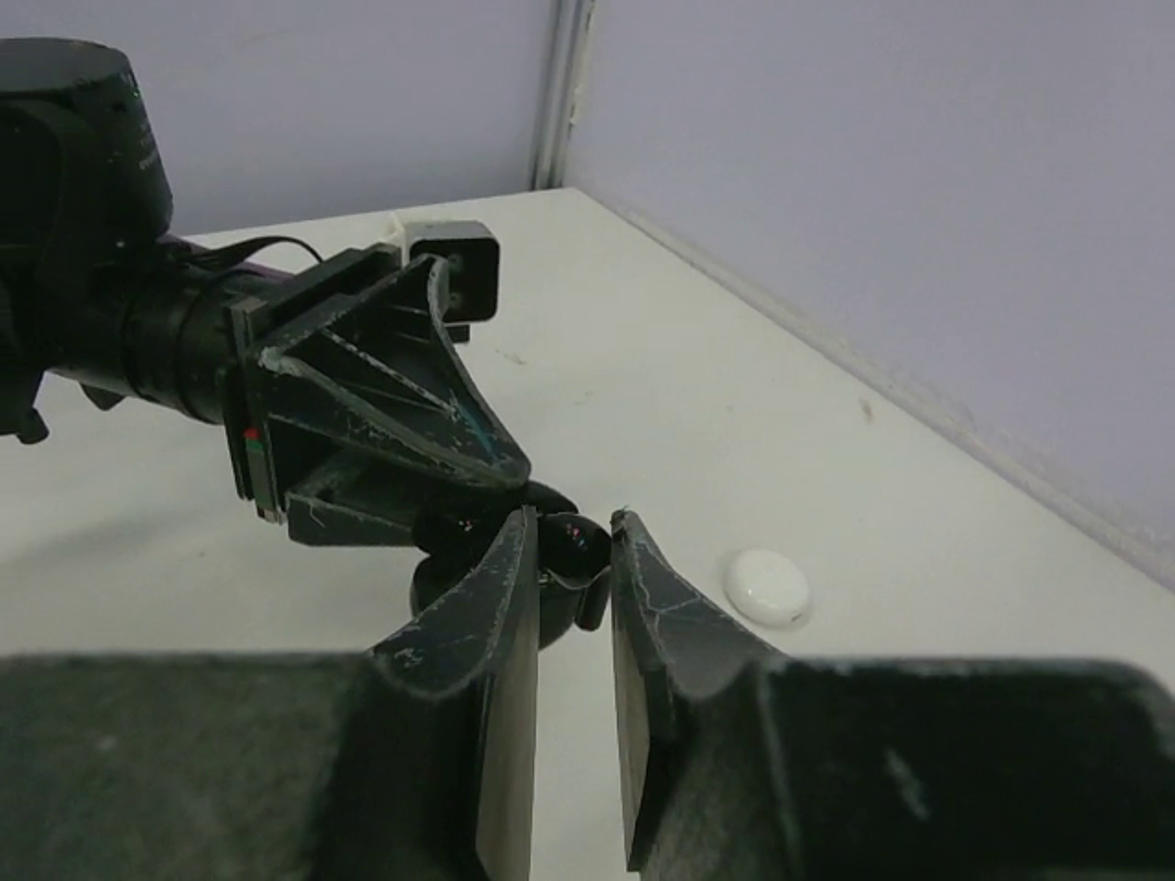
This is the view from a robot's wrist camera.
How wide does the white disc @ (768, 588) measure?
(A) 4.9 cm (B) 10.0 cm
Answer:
A
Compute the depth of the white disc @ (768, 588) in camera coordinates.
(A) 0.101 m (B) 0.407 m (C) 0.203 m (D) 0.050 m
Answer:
B
